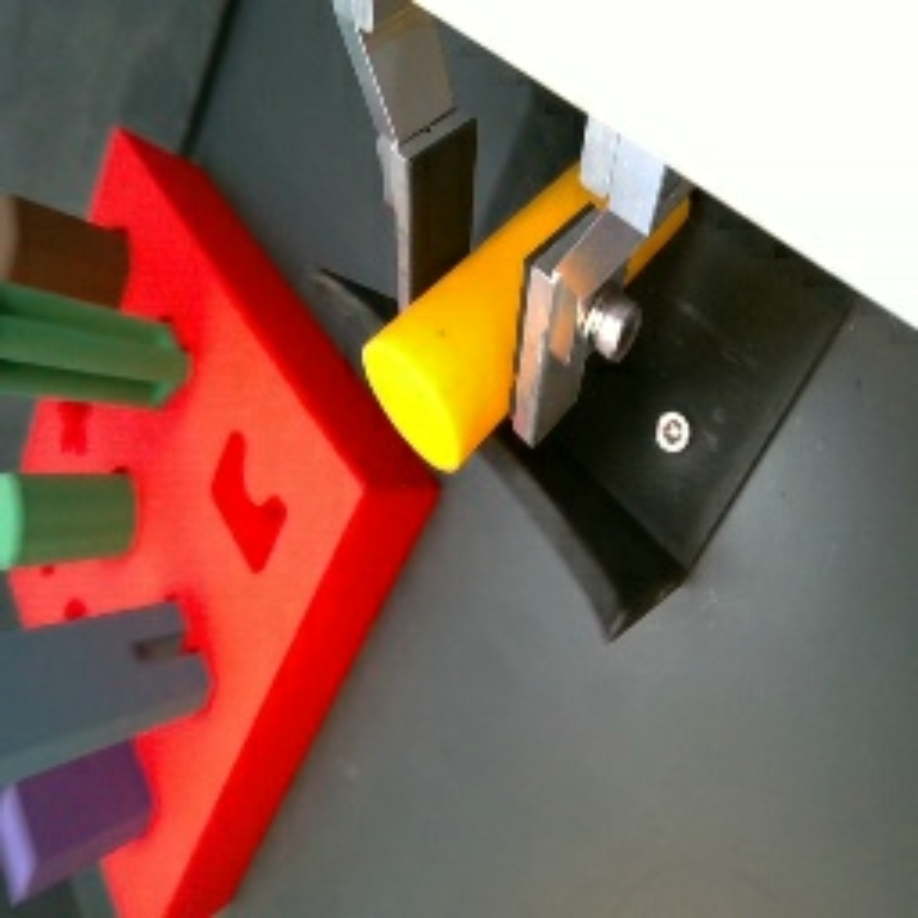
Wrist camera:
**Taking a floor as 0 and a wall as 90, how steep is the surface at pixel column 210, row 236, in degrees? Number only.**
90

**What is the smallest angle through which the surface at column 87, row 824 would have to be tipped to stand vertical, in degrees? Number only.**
1

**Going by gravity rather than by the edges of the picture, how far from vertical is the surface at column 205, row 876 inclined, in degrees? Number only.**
0

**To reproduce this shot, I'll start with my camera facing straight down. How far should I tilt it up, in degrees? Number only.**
32

